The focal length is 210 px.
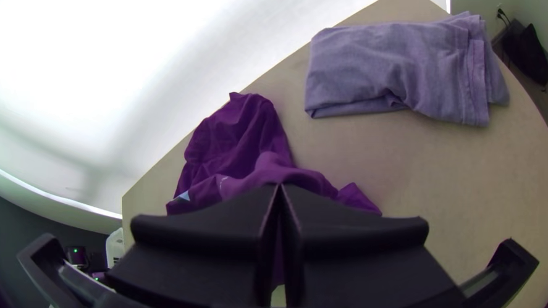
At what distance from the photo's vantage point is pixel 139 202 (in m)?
0.625

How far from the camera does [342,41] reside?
11.01 inches

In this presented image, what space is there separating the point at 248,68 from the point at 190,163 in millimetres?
253

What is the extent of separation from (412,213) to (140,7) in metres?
0.549

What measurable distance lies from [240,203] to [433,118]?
28.1cm

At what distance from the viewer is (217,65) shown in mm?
435

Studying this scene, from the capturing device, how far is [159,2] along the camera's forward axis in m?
0.272

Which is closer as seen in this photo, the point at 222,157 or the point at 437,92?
the point at 437,92

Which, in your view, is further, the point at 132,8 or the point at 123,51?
the point at 123,51

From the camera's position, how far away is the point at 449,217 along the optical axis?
18.5cm

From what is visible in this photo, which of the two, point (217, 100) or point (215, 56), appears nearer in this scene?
point (215, 56)

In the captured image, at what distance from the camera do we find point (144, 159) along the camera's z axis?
63.4 cm

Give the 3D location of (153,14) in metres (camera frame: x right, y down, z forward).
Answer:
(-0.234, -0.256, 0.288)

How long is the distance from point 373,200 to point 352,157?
2.66 inches

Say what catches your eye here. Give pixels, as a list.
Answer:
- cloth (287, 170)

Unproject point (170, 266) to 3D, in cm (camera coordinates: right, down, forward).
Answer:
(-2.1, 2.4, 3.5)

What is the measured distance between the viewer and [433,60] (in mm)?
199

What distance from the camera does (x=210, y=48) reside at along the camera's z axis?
394 millimetres
